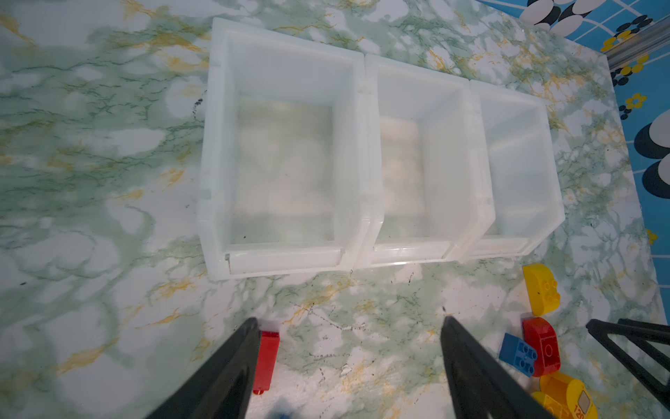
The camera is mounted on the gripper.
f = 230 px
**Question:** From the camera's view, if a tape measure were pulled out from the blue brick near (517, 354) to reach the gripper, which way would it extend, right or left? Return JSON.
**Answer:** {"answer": "left"}

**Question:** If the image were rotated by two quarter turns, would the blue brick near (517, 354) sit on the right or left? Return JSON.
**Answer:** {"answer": "left"}

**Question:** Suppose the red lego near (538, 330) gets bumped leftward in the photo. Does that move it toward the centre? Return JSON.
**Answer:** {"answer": "yes"}

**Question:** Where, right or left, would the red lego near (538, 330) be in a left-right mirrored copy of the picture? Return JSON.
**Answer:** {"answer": "left"}

